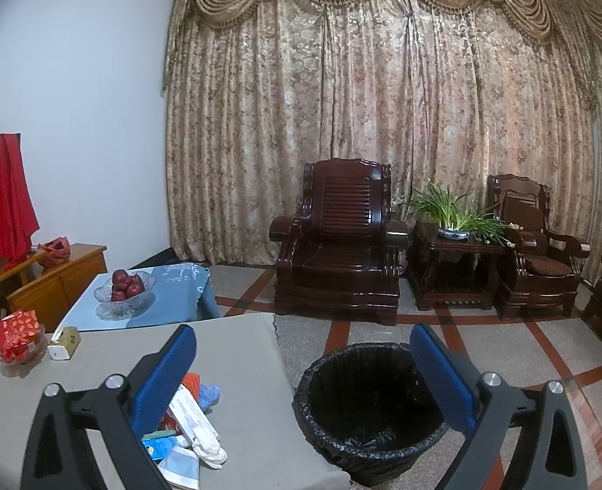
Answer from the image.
(1) What's the camera depth reading for the spot at pixel 127,187 in meters?
Solution: It's about 2.02 metres away.
(2) What depth does the camera see the spot at pixel 453,231 at in meters?
Solution: 1.57 metres.
(3) depth of the spot at pixel 426,109
(Unit: meters)
Solution: Looks like 1.81 metres.
(4) Estimate how far the spot at pixel 426,109 lies from the spot at pixel 453,231 in the physical scene. (Unit: meters)
Solution: Estimated: 1.07 metres.
(5) Any idea how far the spot at pixel 127,187 is from the spot at pixel 270,304 in meters?
Solution: About 1.71 metres, straight-line.
